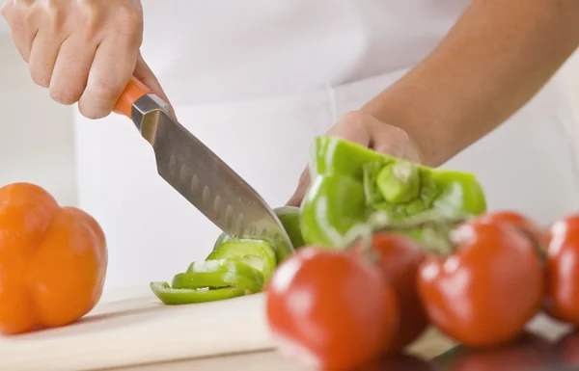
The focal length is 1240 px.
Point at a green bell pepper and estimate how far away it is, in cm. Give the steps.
Position in the image: (377, 192)
Edges: (306, 194), (482, 190)
Size in the image = √((482 − 306)² + (194 − 190)²) = 176 px
True size ≈ 10.6 cm
Distance = focal length × true size ÷ size in the image = 1240 × 10.6 ÷ 176 = 74.7 cm
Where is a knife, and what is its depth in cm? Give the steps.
Position in the image: (202, 172)
Edges: (123, 92), (285, 256)
Size in the image = √((285 − 123)² + (256 − 92)²) = 231 px
True size ≈ 15.8 cm
Distance = focal length × true size ÷ size in the image = 1240 × 15.8 ÷ 231 = 84.8 cm
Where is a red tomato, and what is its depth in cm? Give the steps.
Position in the image: (483, 285)
Edges: (441, 330), (527, 238)
Size in the image = √((527 − 441)² + (330 − 238)²) = 126 px
True size ≈ 5.5 cm
Distance = focal length × true size ÷ size in the image = 1240 × 5.5 ÷ 126 = 54.1 cm
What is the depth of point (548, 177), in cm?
108.6
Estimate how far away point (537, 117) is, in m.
1.114
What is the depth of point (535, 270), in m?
0.547
